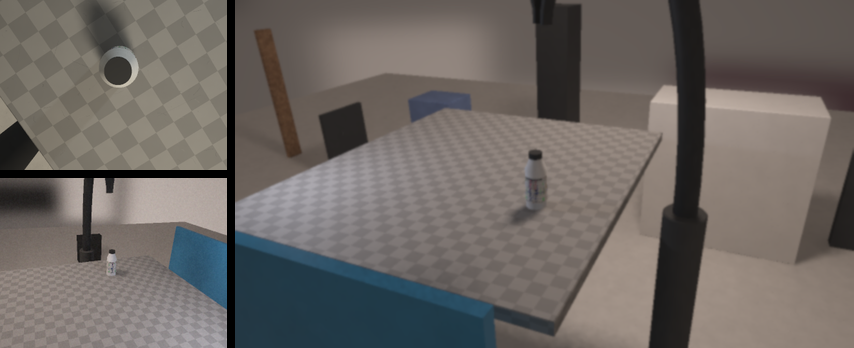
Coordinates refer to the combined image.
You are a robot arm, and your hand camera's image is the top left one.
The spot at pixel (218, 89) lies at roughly 50 cm from the camera.
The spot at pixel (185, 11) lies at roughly 48 cm from the camera.
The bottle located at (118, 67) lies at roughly 37 cm from the camera.
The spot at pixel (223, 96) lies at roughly 50 cm from the camera.
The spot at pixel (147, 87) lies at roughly 50 cm from the camera.
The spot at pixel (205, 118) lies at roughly 50 cm from the camera.
